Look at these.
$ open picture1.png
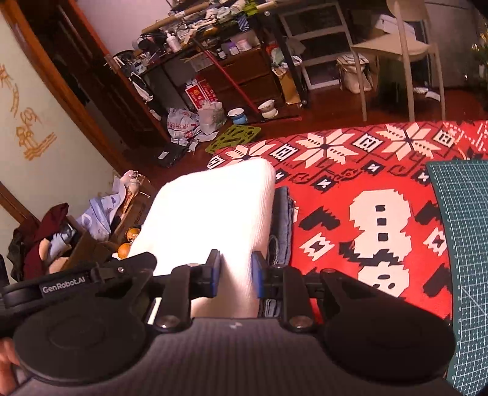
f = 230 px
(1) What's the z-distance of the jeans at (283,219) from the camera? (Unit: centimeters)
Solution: 20.9
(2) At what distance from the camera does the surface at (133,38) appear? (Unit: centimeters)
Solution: 151.4
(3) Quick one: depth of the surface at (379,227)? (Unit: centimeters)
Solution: 18.4
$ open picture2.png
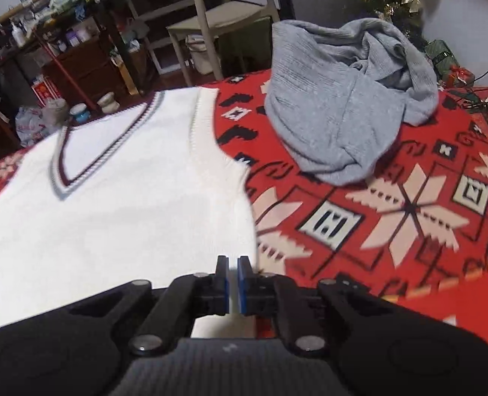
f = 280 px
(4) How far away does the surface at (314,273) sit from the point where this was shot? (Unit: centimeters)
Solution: 16.8
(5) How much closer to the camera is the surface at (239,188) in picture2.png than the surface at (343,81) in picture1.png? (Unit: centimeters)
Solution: 110.7
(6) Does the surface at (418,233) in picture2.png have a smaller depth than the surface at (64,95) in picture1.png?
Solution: yes
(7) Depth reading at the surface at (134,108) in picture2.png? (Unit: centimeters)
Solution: 37.6
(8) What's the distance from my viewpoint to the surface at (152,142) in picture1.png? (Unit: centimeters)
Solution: 205.7
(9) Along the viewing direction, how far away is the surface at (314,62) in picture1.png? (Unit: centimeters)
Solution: 135.0
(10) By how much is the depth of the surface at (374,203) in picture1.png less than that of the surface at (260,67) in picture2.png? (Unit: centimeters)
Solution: 119.6
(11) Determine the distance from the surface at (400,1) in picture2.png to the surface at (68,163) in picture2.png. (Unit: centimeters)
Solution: 135.9
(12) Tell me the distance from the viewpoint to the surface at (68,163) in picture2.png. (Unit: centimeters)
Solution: 32.5
